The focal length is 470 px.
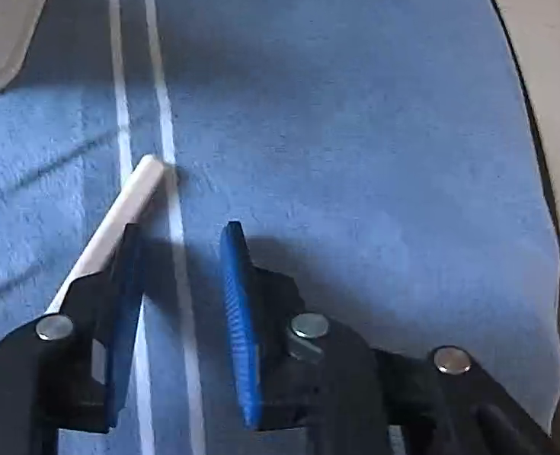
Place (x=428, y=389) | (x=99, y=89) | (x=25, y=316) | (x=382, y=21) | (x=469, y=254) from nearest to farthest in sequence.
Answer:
(x=428, y=389) < (x=25, y=316) < (x=99, y=89) < (x=469, y=254) < (x=382, y=21)

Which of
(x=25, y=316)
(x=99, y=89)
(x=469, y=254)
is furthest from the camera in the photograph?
(x=469, y=254)

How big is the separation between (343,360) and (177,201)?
0.08m

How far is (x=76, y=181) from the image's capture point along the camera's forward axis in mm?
131

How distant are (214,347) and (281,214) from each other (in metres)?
0.05

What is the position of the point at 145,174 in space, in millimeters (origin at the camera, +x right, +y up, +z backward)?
(-40, 15, -135)

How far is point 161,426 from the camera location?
0.12m

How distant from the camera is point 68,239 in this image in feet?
0.41

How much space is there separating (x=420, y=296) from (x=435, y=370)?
77mm

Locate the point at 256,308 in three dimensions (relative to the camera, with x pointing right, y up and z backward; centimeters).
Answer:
(-0.4, -1.6, -9.5)

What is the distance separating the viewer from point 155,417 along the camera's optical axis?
4.71 inches

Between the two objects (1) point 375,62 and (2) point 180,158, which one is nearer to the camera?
(2) point 180,158

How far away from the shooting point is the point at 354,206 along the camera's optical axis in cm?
15.4

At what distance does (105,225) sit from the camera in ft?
0.42

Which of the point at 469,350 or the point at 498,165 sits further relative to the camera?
the point at 498,165

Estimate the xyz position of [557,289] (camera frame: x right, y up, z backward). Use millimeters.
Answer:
(118, -32, -173)

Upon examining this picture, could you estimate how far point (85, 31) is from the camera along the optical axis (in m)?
0.14

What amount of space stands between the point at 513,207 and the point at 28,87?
188mm

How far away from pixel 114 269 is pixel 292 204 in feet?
0.21

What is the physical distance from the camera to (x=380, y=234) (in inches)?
6.07

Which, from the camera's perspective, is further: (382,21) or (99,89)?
(382,21)

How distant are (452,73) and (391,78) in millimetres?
35

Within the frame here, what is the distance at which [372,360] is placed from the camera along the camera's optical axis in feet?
0.26
